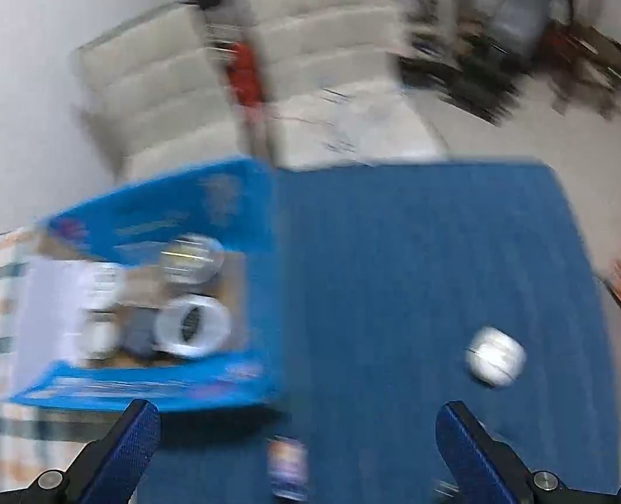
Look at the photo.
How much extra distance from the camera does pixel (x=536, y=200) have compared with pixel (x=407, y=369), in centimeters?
Pixel (x=536, y=200) is farther by 7.5 centimeters.
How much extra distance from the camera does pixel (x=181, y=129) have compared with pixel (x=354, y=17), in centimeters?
Pixel (x=181, y=129) is farther by 19.4 centimeters.
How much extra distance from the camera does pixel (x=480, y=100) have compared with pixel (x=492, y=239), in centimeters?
Pixel (x=480, y=100) is farther by 101.5 centimeters.
